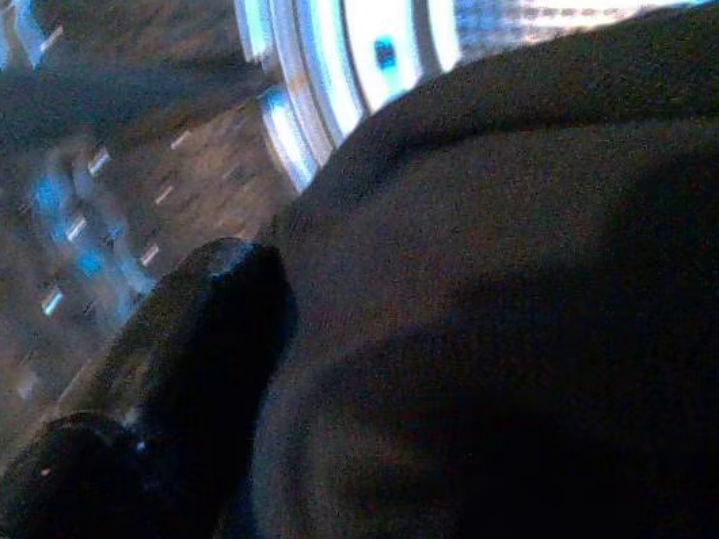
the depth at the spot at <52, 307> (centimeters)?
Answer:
Looks like 30.0 cm.
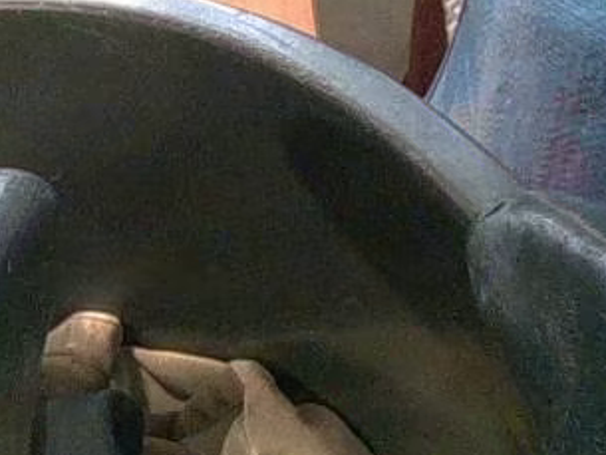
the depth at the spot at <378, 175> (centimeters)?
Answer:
Looks like 14.5 cm.
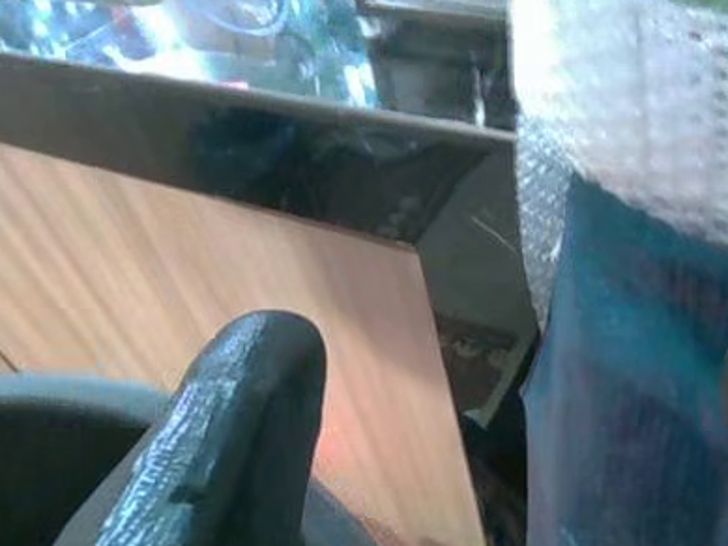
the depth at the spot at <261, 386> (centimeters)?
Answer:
Looks like 7.9 cm.
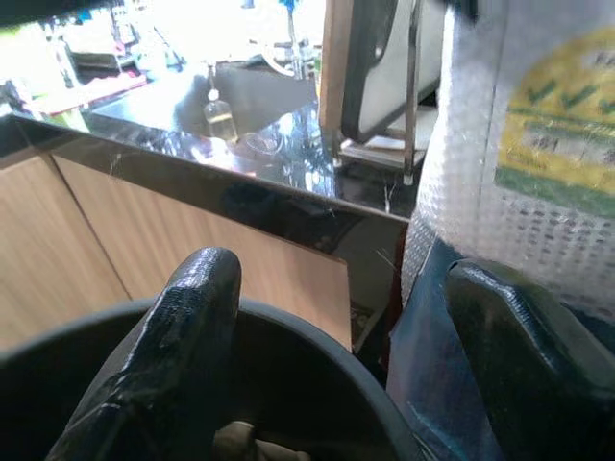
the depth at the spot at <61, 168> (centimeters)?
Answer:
Looks like 91.8 cm.
